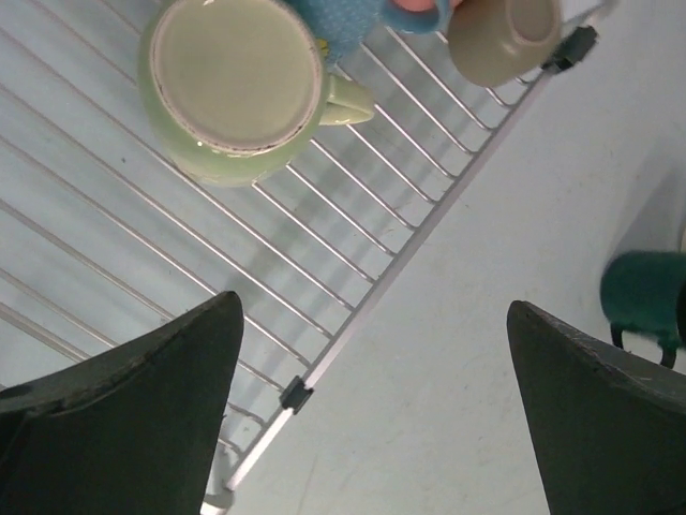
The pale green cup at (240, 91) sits 4.7 inches from the gripper's fingertips.
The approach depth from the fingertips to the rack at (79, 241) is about 4.6 inches.
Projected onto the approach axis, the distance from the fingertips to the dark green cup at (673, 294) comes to 5.2 inches.
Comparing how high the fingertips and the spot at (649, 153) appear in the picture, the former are lower.
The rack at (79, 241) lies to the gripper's left.
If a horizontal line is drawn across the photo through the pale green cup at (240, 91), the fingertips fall below it.
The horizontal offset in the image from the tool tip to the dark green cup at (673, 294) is 9.6 inches to the right.
